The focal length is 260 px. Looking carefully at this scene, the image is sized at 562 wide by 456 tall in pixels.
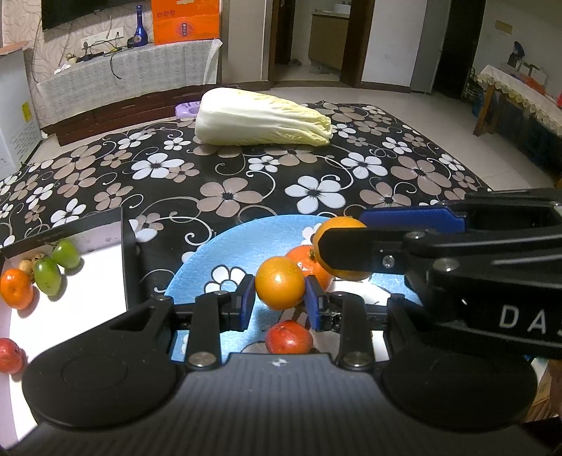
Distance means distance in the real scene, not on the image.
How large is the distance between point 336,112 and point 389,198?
28.5 centimetres

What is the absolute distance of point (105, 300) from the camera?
18.2cm

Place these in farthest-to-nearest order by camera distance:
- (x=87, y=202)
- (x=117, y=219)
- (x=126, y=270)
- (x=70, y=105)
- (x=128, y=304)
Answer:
1. (x=70, y=105)
2. (x=87, y=202)
3. (x=117, y=219)
4. (x=126, y=270)
5. (x=128, y=304)

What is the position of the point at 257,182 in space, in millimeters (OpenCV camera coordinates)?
(-27, -45, 314)

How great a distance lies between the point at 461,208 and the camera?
0.10 meters

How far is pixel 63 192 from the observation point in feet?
0.92

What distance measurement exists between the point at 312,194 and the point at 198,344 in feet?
0.84

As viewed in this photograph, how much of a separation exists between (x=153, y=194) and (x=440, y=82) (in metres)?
4.04

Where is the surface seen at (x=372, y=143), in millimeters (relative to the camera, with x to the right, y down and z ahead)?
(160, -133, 422)

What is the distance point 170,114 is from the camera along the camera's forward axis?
1494mm

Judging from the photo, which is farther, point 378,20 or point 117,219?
point 378,20

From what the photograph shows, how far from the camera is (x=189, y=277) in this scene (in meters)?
0.18

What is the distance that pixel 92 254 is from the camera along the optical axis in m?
0.21

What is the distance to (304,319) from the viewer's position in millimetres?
187

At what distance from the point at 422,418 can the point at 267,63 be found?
2270mm

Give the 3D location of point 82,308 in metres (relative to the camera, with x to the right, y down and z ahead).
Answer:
(-0.173, 0.077, 0.171)

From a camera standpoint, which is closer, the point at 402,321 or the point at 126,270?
the point at 402,321

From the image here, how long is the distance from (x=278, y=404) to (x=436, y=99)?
3.70 metres

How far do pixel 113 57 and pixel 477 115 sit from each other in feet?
12.55

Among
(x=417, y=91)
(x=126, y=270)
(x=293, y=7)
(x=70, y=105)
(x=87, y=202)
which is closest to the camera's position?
(x=126, y=270)

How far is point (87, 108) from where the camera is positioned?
120.7 cm

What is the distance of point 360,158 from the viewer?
37.9cm

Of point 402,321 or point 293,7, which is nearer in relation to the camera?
point 402,321
